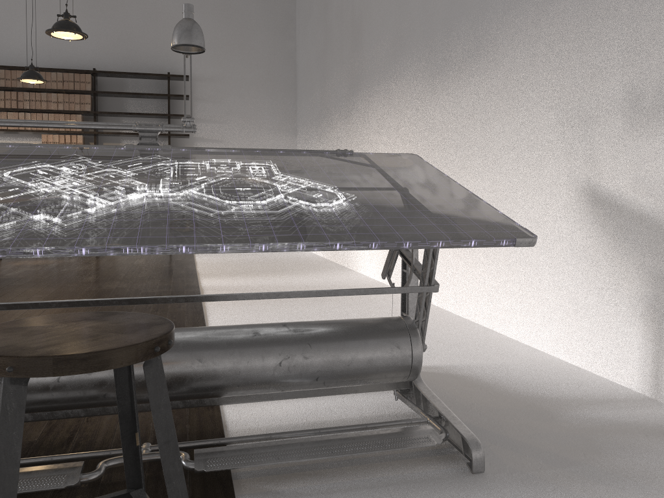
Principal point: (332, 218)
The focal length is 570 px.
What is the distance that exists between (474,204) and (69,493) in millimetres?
1353

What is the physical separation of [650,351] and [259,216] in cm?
157

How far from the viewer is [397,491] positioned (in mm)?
1436

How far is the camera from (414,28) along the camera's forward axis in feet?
13.9

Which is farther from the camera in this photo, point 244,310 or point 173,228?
point 244,310

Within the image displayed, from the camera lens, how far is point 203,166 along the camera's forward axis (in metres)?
1.93

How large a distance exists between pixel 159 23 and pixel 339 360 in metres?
7.67

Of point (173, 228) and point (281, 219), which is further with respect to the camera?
point (281, 219)

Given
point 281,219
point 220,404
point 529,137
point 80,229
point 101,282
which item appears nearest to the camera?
point 80,229

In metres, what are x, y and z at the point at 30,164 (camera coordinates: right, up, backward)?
(-0.94, 0.17, -1.80)

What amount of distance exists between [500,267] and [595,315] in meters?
0.75

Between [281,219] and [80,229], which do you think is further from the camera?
[281,219]

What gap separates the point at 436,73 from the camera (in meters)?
3.87

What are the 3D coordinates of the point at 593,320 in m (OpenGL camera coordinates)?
(1.10, -0.42, -2.41)

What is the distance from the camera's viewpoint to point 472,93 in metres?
3.40

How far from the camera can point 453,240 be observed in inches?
58.4

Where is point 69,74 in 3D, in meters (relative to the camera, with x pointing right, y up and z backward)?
(-3.50, 1.93, -7.66)

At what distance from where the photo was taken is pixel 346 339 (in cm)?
165

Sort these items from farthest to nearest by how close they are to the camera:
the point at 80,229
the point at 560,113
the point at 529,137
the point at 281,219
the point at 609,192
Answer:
the point at 529,137 → the point at 560,113 → the point at 609,192 → the point at 281,219 → the point at 80,229

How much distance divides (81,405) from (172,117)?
277 inches

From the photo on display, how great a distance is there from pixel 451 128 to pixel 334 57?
10.4 feet

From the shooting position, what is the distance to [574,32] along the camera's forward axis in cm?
251

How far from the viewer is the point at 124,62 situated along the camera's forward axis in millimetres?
8059
